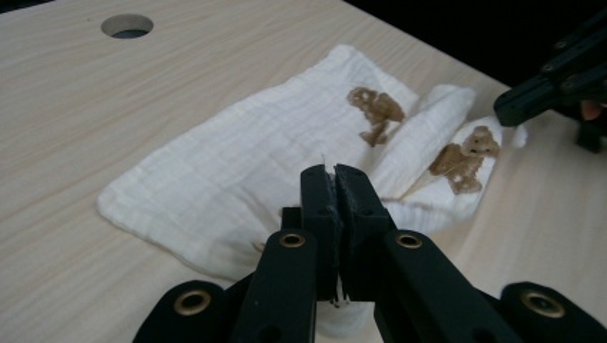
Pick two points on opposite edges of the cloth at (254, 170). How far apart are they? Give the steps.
Physical size ≈ 28.6 cm
Edges: (100, 209), (466, 118)
Apparent size = √((466 - 100)² + (209 - 118)²) = 377 px
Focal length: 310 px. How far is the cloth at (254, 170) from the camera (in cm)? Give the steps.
Distance = focal length × physical size / apparent size = 310 × 28.6 / 377 = 23.5 cm
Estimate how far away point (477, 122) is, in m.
0.258
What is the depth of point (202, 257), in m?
0.192
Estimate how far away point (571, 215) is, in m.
0.252
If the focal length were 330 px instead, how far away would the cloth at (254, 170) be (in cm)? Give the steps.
Distance = focal length × physical size / apparent size = 330 × 28.6 / 377 = 25.0 cm
